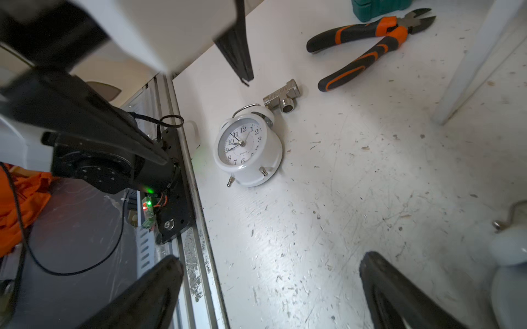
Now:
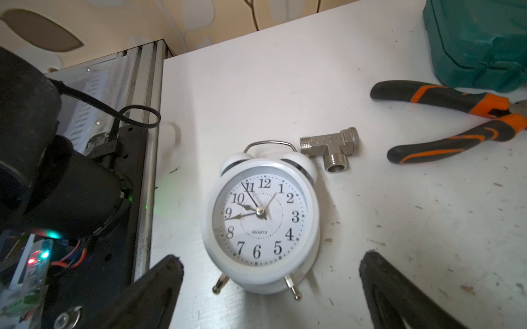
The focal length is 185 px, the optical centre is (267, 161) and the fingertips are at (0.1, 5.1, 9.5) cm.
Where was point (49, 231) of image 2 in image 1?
[147, 188]
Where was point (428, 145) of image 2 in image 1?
[340, 71]
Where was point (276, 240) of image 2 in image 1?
[251, 153]
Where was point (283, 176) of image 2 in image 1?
[251, 121]
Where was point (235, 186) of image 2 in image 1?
[228, 137]
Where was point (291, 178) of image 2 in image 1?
[254, 120]
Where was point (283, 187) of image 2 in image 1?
[252, 128]
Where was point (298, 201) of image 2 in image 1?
[260, 131]
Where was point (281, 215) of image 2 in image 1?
[253, 141]
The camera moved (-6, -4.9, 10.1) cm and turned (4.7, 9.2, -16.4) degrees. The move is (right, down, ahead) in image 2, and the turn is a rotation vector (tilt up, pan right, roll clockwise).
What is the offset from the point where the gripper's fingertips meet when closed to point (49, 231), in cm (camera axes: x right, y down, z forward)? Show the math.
Same point in image 1: (147, 188)
Lens distortion: small
With the camera's turn undone = (147, 188) rotated by (-4.7, -9.2, 16.4) degrees = (93, 163)
Shift in y = 163 - 231 = -68 px
Pixels from centre = 163 - 161 = 2 px
Depth = (focal length × move down - pixels from centre × move ahead) / shift = (185 × (-4.9) - 2 × 10.1) / (-68) = (-906.5 - 20.2) / (-68) = -926.7 / (-68) = 13.6 cm
Right of the camera ≈ -16.1 cm
Down from the camera ≈ 4.9 cm
Offset = (right, down, depth) - fingertips = (-16.1, 4.9, 13.6) - (0.1, 5.1, 9.5) = (-16.2, -0.2, 4.1) cm
Between the fingers? no
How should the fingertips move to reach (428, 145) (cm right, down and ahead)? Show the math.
Same point in image 1: (340, 71)
Lens distortion: small
With the camera's turn undone = (340, 71) rotated by (-4.7, -9.2, 16.4) degrees = (324, 111)
Shift in x = 324 - 428 = -104 px
Pixels from centre = 324 - 267 = 57 px
Depth = (focal length × move right - pixels from centre × move ahead) / shift = (185 × (-6) - 57 × 10.1) / (-104) = (-1110 - 575.7) / (-104) = -1685.7 / (-104) = 16.2 cm
Right of the camera = (x - centre x) × depth / focal length = (428 - 267) × 16.2 / 185 = 14.1 cm
Down from the camera = (y - centre y) × depth / focal length = (145 - 161) × 16.2 / 185 = -1.4 cm
Offset = (right, down, depth) - fingertips = (14.1, -1.4, 16.2) - (0.1, 5.1, 9.5) = (14.0, -6.5, 6.7) cm
Between the fingers? no
